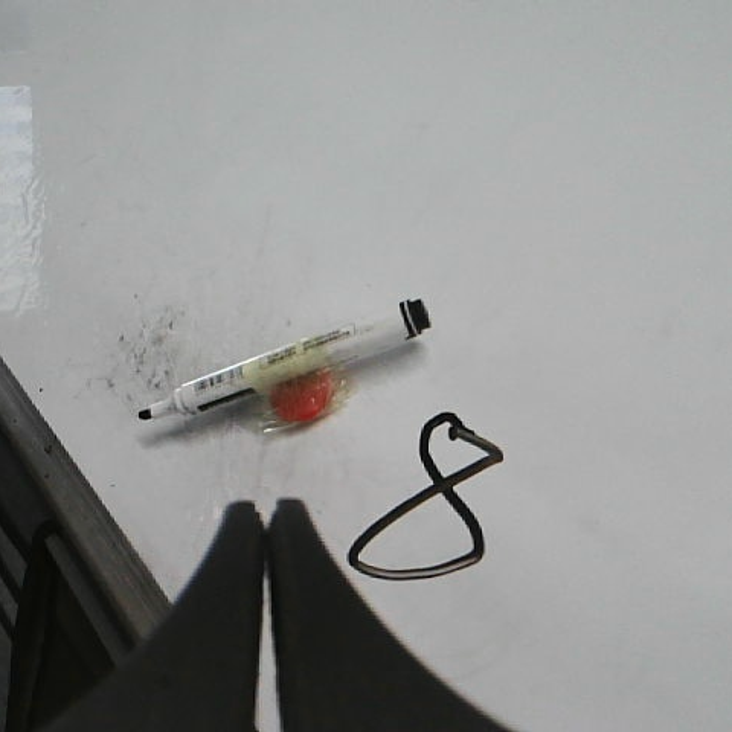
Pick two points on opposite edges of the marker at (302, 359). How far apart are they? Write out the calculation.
Actual span ≈ 13.7 cm
Edge pixels: (141, 419), (426, 314)
Apparent span = √((426 - 141)² + (419 - 314)²) = 304 px
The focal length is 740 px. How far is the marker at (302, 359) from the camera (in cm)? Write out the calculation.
Distance from the camera = focal length × actual span / apparent span = 740 × 13.7 / 304 = 33.3 cm
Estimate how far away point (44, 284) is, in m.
0.464
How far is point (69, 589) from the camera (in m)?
0.471
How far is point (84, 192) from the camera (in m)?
0.496
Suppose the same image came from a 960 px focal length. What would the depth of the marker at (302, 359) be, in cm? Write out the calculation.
Distance from the camera = focal length × actual span / apparent span = 960 × 13.7 / 304 = 43.3 cm
